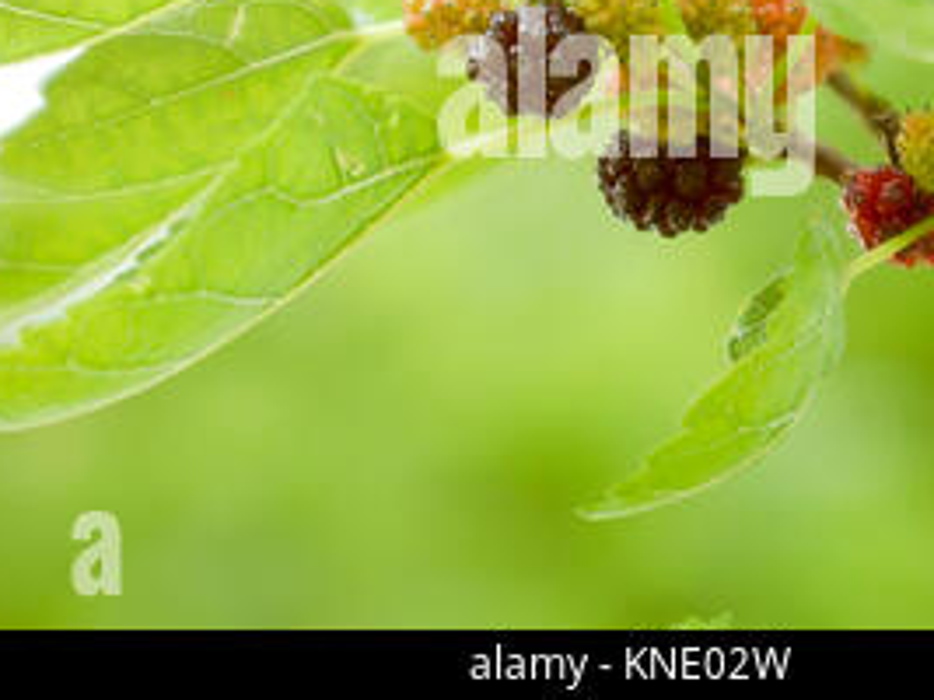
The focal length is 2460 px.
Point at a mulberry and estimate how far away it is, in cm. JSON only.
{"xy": [536, 61], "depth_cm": 25.8}
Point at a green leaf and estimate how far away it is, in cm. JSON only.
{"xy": [131, 148], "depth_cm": 29.2}
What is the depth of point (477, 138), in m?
0.276
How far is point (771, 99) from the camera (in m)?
0.271
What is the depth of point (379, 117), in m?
0.262
